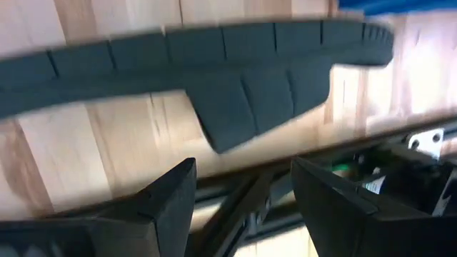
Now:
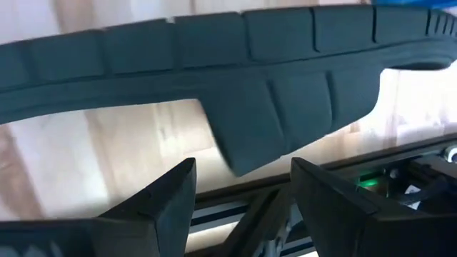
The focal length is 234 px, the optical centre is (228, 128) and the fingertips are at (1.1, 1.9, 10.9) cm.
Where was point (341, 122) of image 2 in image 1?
[301, 108]
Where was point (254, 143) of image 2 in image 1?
[231, 126]
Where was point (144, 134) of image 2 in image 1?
[140, 127]
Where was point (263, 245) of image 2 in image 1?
[244, 219]
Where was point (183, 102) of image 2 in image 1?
[174, 98]
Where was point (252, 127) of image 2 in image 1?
[229, 113]
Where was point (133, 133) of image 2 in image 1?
[130, 126]
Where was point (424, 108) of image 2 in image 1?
[388, 101]
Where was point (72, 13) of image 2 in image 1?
[74, 17]
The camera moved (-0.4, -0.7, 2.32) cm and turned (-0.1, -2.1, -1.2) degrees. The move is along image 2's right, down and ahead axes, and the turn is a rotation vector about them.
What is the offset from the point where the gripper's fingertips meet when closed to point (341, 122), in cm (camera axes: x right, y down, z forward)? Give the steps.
Same point in image 1: (301, 108)
Lens distortion: small
Without the rotation = (301, 108) rotated by (0.1, 2.1, 1.2) degrees = (311, 109)
Parallax in x = 311 - 341 = -30 px
Pixels from centre = 311 - 228 = 83 px
Depth = (focal length * move right - pixels from centre * move ahead) / parallax = (234 * (-0.4) - 83 * 2.32) / (-30) = (-93.6 - 192.56) / (-30) = -286.16 / (-30) = 9.5 cm
Right of the camera = (x - centre x) * depth / focal length = (341 - 228) * 9.5 / 234 = 4.6 cm
Down from the camera = (y - centre y) * depth / focal length = (122 - 128) * 9.5 / 234 = -0.2 cm
From the fingertips = (right, down, depth) - fingertips = (4.6, -0.2, 9.5) - (1.1, 1.9, 10.9) = (3.5, -2.1, -1.4) cm
Between the fingers? no
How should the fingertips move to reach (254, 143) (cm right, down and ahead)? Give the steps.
Same point in image 1: (231, 126)
Lens distortion: small
Without the rotation = (231, 126) rotated by (0.1, 2.1, 1.2) degrees = (240, 126)
Parallax in y = 126 - 143 = -17 px
Pixels from centre = 126 - 128 = -2 px
Depth = (focal length * move down - pixels from centre * move ahead) / parallax = (234 * (-0.7) - (-2) * 2.32) / (-17) = (-163.8 - (-4.64)) / (-17) = -159.16 / (-17) = 9.4 cm
Right of the camera = (x - centre x) * depth / focal length = (254 - 228) * 9.4 / 234 = 1.0 cm
Down from the camera = (y - centre y) * depth / focal length = (143 - 128) * 9.4 / 234 = 0.6 cm
From the fingertips = (right, down, depth) - fingertips = (1.0, 0.6, 9.4) - (1.1, 1.9, 10.9) = (-0.1, -1.3, -1.5) cm
Between the fingers? maybe
